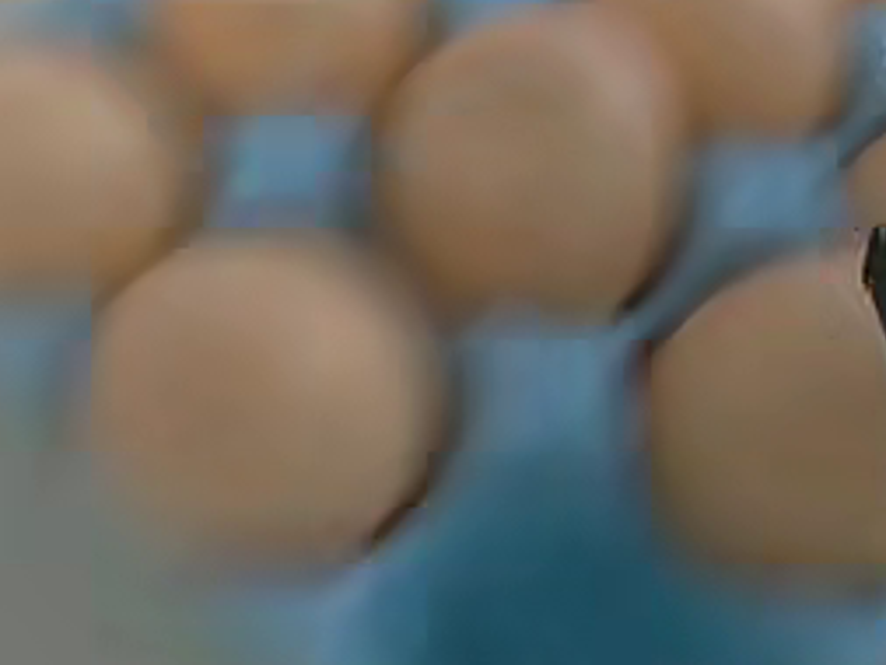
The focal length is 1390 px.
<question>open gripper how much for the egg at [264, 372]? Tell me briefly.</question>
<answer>4.0cm wide.</answer>
